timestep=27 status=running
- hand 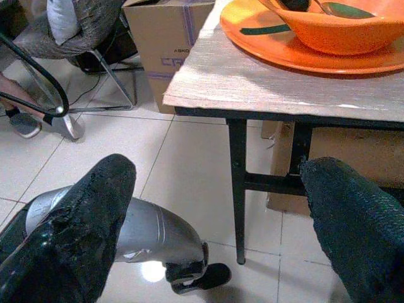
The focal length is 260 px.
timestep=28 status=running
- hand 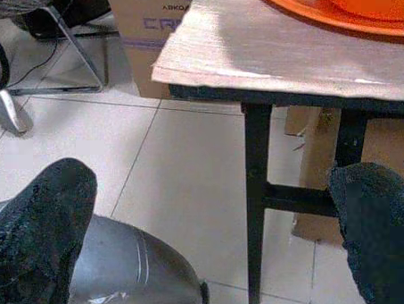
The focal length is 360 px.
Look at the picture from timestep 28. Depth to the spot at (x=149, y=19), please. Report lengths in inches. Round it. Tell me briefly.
39 in, roughly.

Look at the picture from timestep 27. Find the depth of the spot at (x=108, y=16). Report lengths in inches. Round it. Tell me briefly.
42 in from the camera.

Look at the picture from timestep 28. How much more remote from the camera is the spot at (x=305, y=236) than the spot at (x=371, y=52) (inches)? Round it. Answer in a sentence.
The gap is 23 in.

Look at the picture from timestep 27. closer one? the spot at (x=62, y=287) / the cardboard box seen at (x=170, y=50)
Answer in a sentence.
The spot at (x=62, y=287) is nearer.

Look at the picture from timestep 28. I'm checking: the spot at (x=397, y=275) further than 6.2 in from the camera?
no

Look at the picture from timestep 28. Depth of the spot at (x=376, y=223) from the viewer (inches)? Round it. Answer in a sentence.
It's 3 in away.

